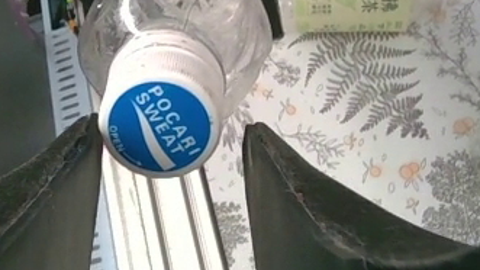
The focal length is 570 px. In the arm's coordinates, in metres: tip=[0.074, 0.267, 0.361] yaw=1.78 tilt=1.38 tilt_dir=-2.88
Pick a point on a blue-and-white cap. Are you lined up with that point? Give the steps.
Blue-and-white cap: at (164, 93)
Where the gripper would land if lowered straight down: (171, 132)
Error right in the image ~ 0.003 m
Error up in the image ~ 0.001 m
Image right, in the arm's axes = (cos(yaw), sin(yaw)) = (cos(1.78), sin(1.78)) = (-0.208, 0.978)
Image up, in the arm's axes = (-sin(yaw), cos(yaw)) = (-0.978, -0.208)
Move = error right * image right + error up * image up = 0.003 * (-0.208, 0.978) + 0.001 * (-0.978, -0.208) = (-0.002, 0.003) m
Target = tip + move = (0.074, 0.267) + (-0.002, 0.003) = (0.072, 0.270) m
Distance to move = sqrt((-0.002)**2 + 0.003**2) = 0.004 m
Lined up (within 0.02 m)? 0.004 < 0.02, so yes
